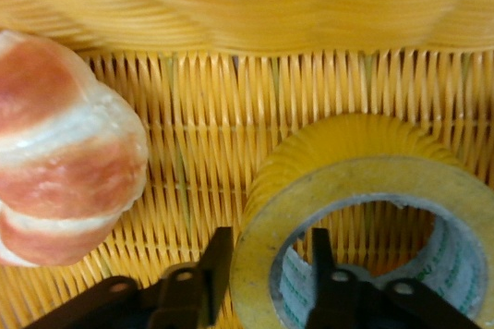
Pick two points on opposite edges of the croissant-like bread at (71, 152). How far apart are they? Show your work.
Physical size ~ 8.5 cm
Endpoints: (71, 51), (71, 263)
Apparent size = 263 - 51 = 212 px
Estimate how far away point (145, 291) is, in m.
0.117
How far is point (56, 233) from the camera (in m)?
0.133
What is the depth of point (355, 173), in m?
0.119
